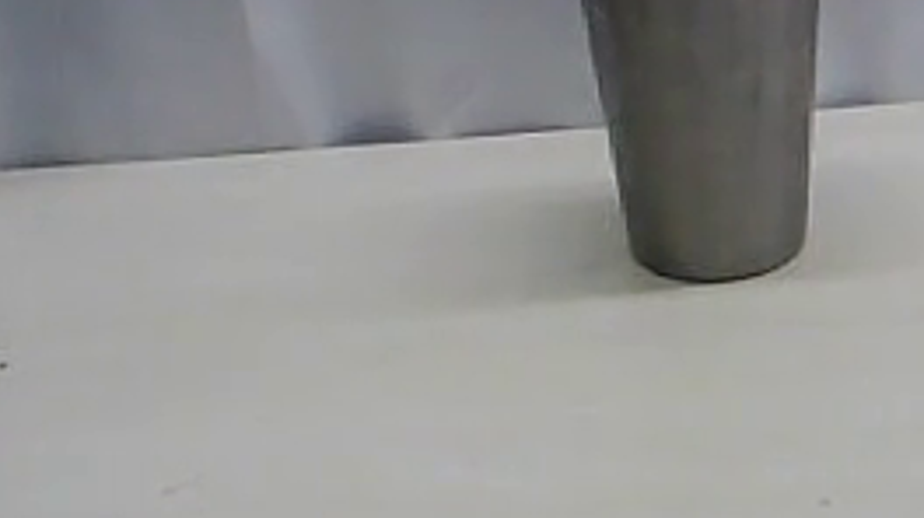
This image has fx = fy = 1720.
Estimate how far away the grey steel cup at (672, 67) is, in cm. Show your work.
True size ≈ 7.2 cm
Edges: (595, 86), (816, 34)
Size in the image = √((816 - 595)² + (86 - 34)²) = 227 px
Distance = focal length × true size / size in the image = 1720 × 7.2 / 227 = 54.6 cm
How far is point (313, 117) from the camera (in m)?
0.69
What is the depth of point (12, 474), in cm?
50.9
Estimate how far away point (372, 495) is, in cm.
48.5
